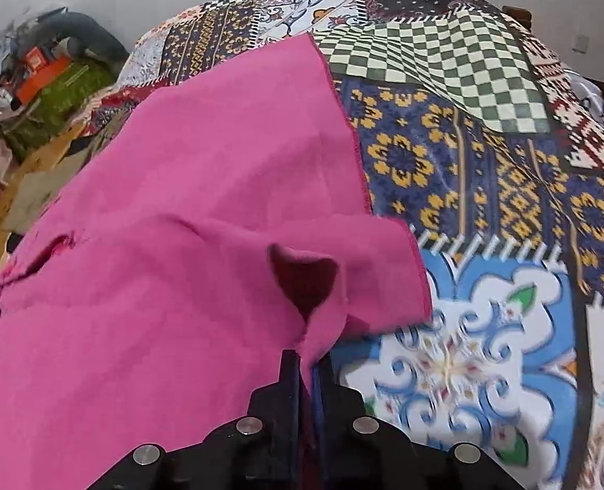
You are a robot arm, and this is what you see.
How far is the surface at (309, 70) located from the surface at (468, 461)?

It's about 24.2cm.

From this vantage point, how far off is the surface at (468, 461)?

I'd say 5.5cm.

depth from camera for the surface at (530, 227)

Close to 15.0cm.

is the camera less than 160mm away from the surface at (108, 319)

Yes

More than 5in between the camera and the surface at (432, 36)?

Yes

